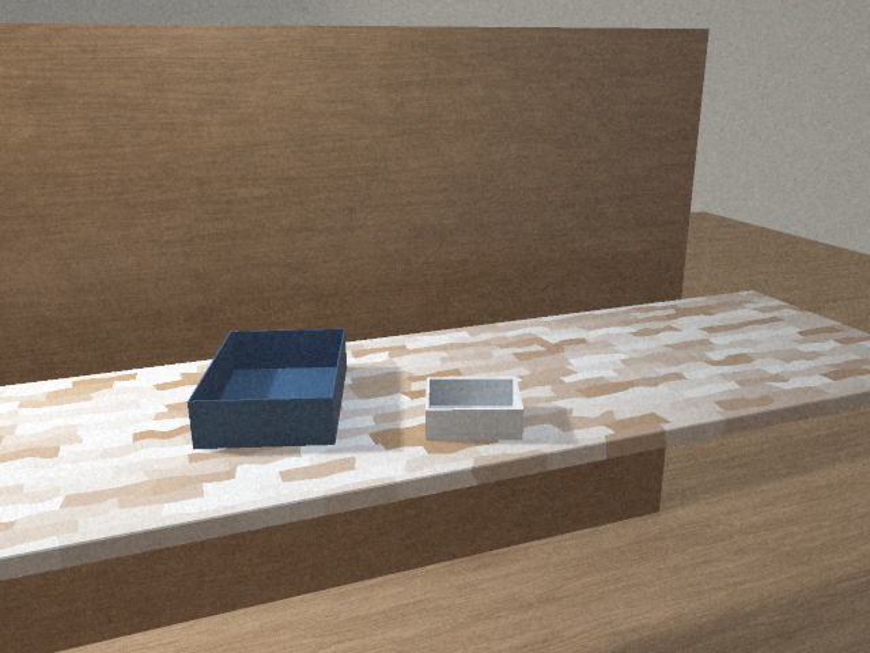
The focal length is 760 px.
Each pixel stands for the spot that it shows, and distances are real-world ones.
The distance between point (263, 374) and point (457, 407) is 36.7 cm.
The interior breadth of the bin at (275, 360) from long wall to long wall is 19.7 cm.
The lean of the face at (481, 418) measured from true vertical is 0 degrees.
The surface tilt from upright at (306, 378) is 90 degrees.
